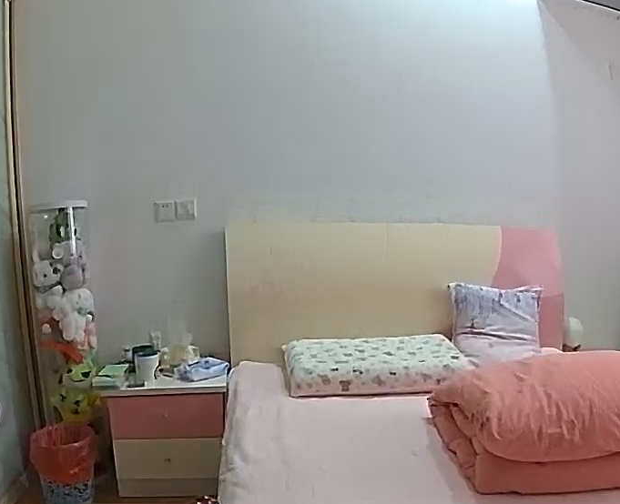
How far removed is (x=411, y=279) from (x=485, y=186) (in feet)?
1.841

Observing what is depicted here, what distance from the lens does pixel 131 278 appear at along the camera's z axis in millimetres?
2276

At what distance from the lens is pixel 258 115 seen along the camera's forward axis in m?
2.322

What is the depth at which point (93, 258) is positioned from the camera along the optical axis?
2.259 metres

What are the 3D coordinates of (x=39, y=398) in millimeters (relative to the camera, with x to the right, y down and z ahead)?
(-1183, 622, 2202)

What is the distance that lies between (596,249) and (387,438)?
1641 mm

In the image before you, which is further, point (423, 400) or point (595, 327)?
point (595, 327)

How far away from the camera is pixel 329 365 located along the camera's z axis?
6.296 feet

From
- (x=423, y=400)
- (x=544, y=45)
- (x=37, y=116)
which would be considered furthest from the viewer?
(x=544, y=45)

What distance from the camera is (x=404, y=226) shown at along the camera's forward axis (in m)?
2.331

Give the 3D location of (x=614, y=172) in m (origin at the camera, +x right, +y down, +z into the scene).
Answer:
(1.523, -0.473, 2.493)

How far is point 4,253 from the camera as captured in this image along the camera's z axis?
203.8cm

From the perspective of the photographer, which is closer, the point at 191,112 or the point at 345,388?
the point at 345,388

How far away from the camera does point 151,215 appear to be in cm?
228.2

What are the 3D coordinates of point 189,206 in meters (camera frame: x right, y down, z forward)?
(-0.488, -0.197, 2.298)

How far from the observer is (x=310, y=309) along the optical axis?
2.273m

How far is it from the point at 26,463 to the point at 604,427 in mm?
2140

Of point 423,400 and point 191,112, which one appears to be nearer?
point 423,400

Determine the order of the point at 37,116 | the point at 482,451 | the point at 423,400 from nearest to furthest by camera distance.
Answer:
the point at 482,451
the point at 423,400
the point at 37,116

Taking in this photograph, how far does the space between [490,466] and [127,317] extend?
5.395 ft

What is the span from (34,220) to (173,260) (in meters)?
0.607

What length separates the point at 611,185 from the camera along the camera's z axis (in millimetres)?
2490

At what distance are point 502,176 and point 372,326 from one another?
0.913 meters
